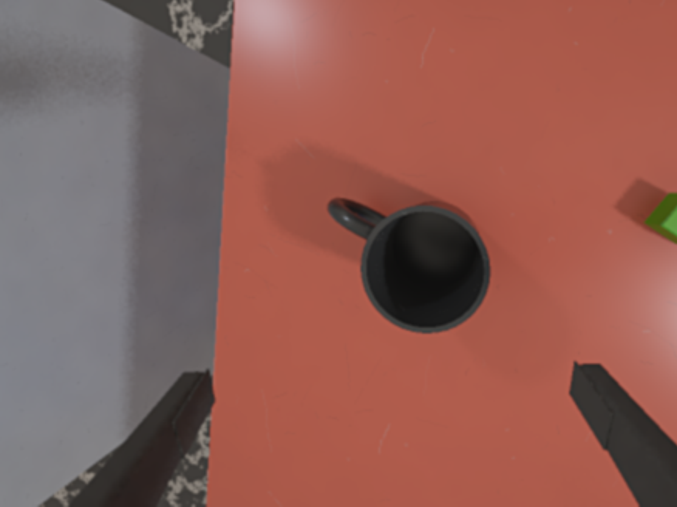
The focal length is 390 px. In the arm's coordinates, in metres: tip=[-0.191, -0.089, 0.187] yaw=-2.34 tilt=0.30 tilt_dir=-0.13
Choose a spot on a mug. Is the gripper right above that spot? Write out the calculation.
Mug: pixel (419, 263)
Spot straight below the gripper: (434, 259)
Error right in the image ≈ -0.011 m
Error up in the image ≈ -0.003 m
Image right, in the arm's axes = (cos(yaw), sin(yaw)) = (cos(-2.34), sin(-2.34)) = (-0.696, -0.718)
Image up, in the arm's axes = (-sin(yaw), cos(yaw)) = (0.718, -0.696)
Move = error right × image right + error up × image up = -0.011 × (-0.696, -0.718) + (-0.003) × (0.718, -0.696) = (0.006, 0.010) m
New position = tip + move = (-0.191, -0.089) + (0.006, 0.010) = (-0.185, -0.079) m
Distance to move = √(0.006² + 0.010²) = 0.012 m
Lined up (within 0.02 m)? 0.012 < 0.02, so yes
